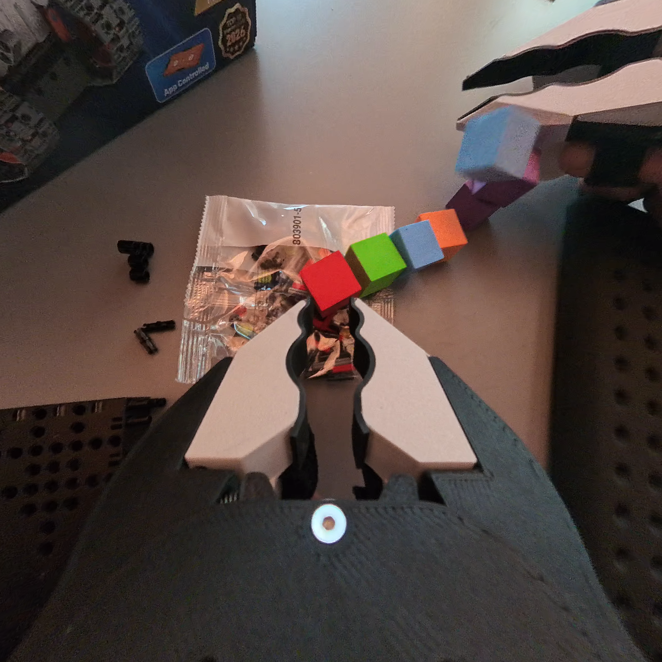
Q: Tell me the distance from the viewpoint to the black perforated plate at (53, 448). Use millimeters. Return JSON.
A: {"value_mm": 128}
Q: What's the depth of the black connector at (136, 258) in this frame in millimeters? Return JSON.
A: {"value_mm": 162}
Q: From the camera, how far is the blurred light-blue cube at (498, 143) in millimeters? Return JSON.
A: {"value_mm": 135}
Q: From where the camera is, is the spot at pixel (575, 68) the more distant one compared to the spot at pixel (42, 99)? Return JSON.
A: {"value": true}
Q: Quick one: the spot at pixel (4, 605) or the spot at pixel (34, 84), which is farther out from the camera? Return JSON.
A: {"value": "spot at pixel (34, 84)"}
Q: closest to cam between the spot at pixel (90, 642) and the spot at pixel (85, 222)? Return JSON.
A: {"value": "spot at pixel (90, 642)"}
